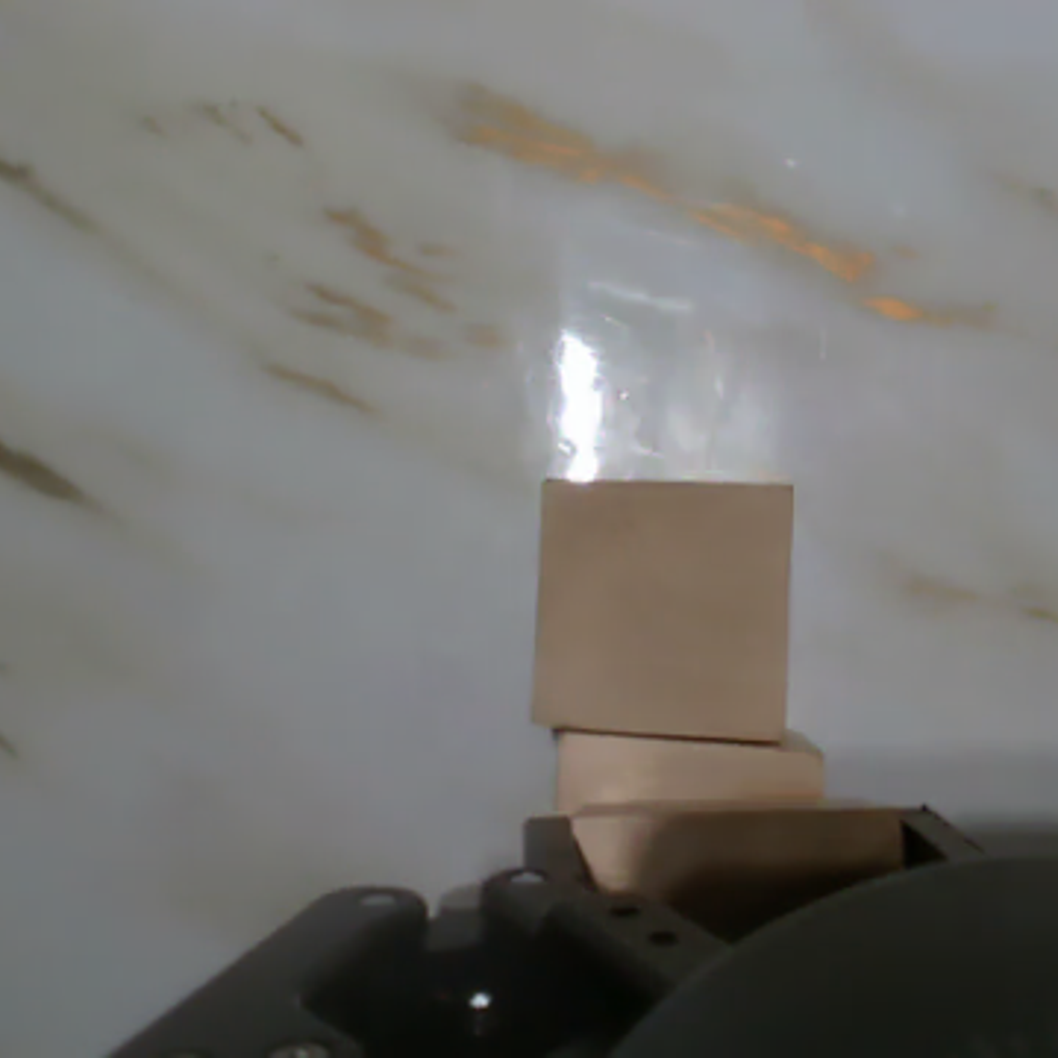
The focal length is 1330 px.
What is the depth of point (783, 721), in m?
0.248
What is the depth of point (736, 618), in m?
0.250
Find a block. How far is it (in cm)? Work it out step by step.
Position in the image: (659, 627)
Endpoints: (658, 732), (668, 482)
Size in pixels = sqrt((668 - 658)^2 + (732 - 482)^2) = 250 px
Physical size ≈ 4.7 cm
Distance from the camera = focal length * physical size / size in pixels = 1330 * 4.7 / 250 = 25.0 cm
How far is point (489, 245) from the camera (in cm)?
31.2
